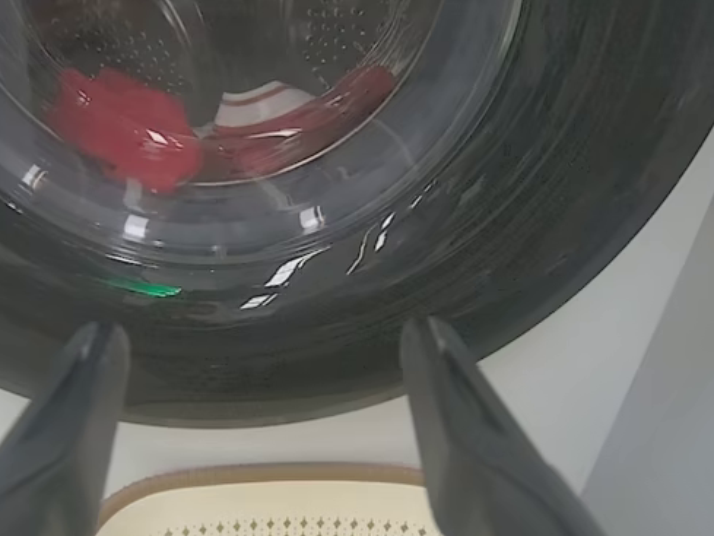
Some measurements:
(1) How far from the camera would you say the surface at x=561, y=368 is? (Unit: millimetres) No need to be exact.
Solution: approximately 473 millimetres
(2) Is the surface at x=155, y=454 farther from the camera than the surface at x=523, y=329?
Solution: yes
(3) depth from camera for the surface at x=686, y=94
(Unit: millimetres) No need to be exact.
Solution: approximately 348 millimetres
